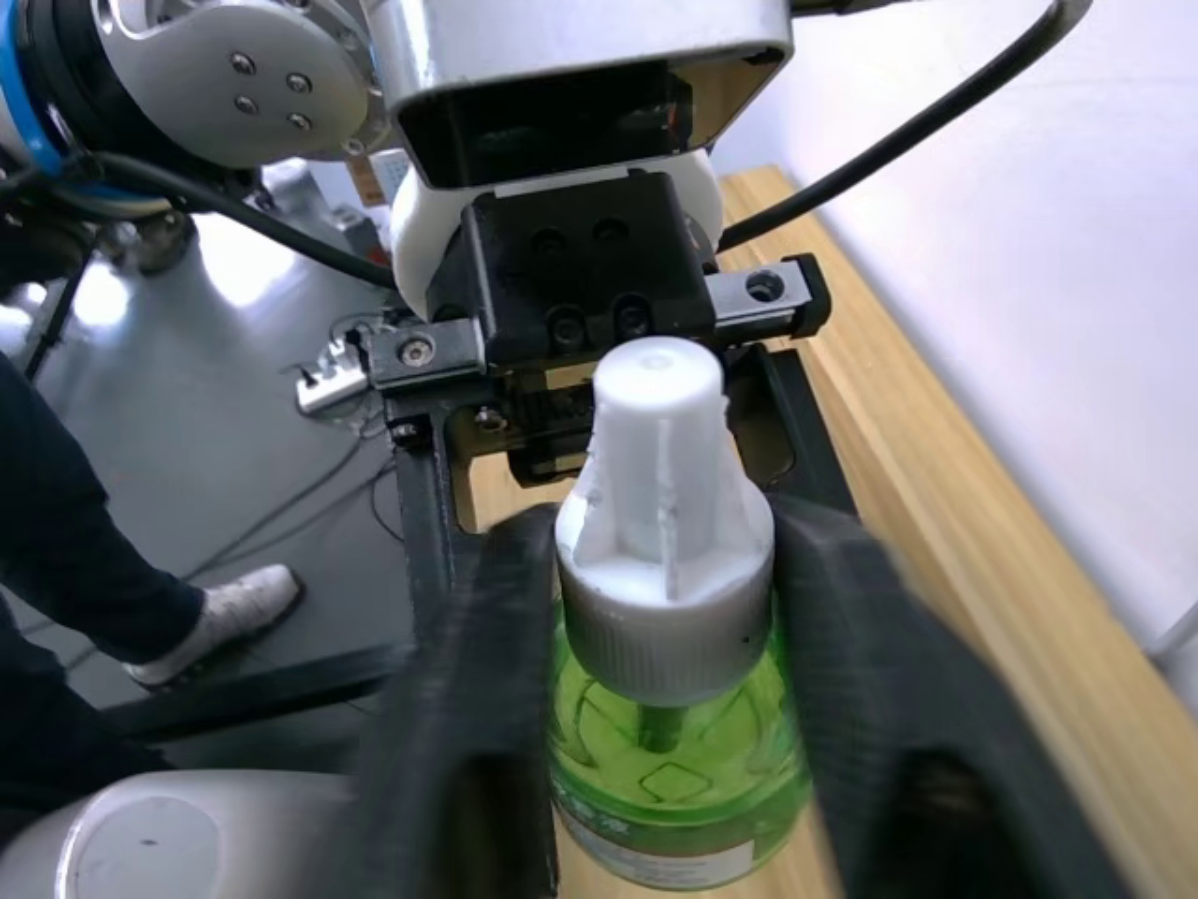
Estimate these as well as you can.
The green bottle @ 680,772 sits ten centimetres from the camera.
The real-world length of the white cap @ 663,519 comes to approximately four centimetres.
